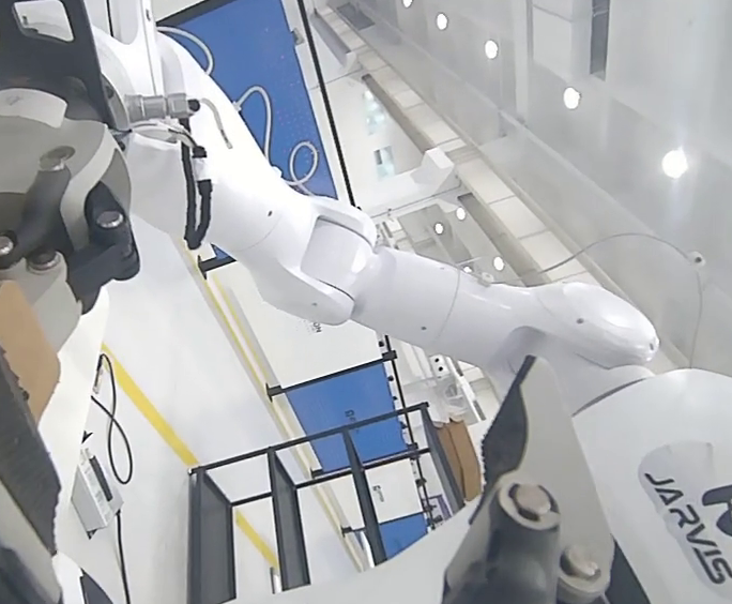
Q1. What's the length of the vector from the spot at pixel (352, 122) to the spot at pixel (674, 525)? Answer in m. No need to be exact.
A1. 6.2 metres

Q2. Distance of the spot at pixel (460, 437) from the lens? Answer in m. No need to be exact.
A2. 2.0 metres

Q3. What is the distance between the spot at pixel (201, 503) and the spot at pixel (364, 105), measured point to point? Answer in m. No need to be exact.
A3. 5.2 metres

